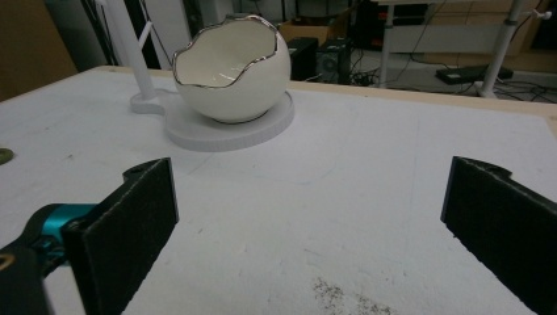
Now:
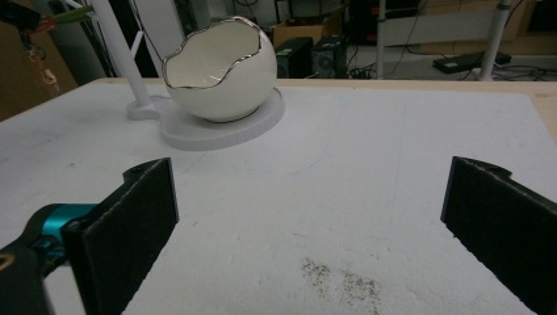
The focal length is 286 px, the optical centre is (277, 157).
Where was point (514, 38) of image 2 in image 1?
[517, 54]
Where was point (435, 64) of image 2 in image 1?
[438, 75]
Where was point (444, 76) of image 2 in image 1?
[446, 87]
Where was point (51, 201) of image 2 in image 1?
[49, 197]
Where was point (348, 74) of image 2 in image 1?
[351, 77]
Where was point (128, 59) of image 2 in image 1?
[134, 49]
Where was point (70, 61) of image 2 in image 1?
[70, 43]
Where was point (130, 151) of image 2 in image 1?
[133, 146]
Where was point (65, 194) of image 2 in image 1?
[62, 189]
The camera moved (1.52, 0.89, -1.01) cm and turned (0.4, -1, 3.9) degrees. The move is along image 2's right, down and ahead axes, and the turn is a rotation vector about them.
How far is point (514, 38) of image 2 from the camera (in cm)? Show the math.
In image 1: (517, 54)
Lens distortion: small
Without the rotation = (517, 54) rotated by (-0.4, 1, -3.9) degrees = (517, 38)
Parallax in x = 517 - 514 = 3 px, too small to triangulate
Depth by eye ~ 188.1 cm
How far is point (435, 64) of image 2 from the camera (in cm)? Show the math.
In image 1: (438, 75)
Lens distortion: small
Without the rotation = (438, 75) rotated by (-0.4, 1, -3.9) degrees = (438, 65)
Parallax in x = 438 - 435 = 3 px, too small to triangulate
Depth by eye ~ 194.4 cm
